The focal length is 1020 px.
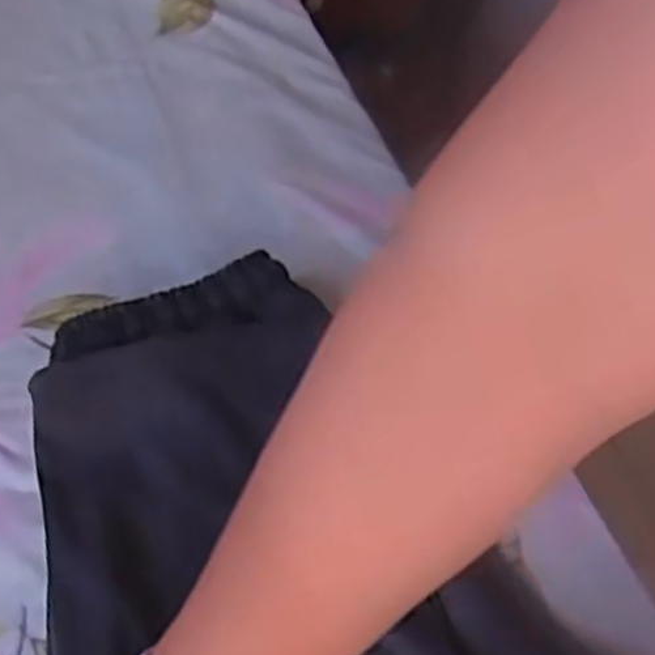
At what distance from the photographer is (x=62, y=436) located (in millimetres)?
534

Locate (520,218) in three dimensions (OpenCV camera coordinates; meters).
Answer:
(0.049, -0.027, 0.270)

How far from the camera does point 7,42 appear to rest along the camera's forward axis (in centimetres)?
81.7

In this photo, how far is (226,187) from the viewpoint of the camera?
0.72m

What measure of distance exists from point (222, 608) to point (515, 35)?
5.645 ft

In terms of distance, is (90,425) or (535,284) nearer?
(535,284)

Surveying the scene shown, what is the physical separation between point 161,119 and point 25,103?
0.11m

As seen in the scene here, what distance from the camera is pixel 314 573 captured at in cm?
30.2

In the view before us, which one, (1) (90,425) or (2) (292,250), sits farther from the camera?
(2) (292,250)

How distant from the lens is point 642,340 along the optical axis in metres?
0.28

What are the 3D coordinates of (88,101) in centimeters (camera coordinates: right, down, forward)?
(-18.8, -17.5, 80.9)

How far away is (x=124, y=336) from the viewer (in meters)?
0.59

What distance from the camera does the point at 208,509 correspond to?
546 millimetres

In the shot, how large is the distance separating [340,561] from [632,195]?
0.13 metres

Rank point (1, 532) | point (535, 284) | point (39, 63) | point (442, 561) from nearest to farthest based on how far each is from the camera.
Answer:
point (535, 284)
point (442, 561)
point (1, 532)
point (39, 63)

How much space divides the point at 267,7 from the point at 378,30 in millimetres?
784

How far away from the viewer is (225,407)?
567 millimetres

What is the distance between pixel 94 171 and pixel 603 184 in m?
0.53

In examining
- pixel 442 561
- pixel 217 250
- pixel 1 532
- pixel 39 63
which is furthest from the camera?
pixel 39 63

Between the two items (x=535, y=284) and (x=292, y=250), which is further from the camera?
(x=292, y=250)

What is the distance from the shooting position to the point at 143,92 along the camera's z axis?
0.80 m

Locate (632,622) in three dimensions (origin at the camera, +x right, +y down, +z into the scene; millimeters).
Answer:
(154, 149, 514)

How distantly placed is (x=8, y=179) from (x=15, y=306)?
0.412 feet
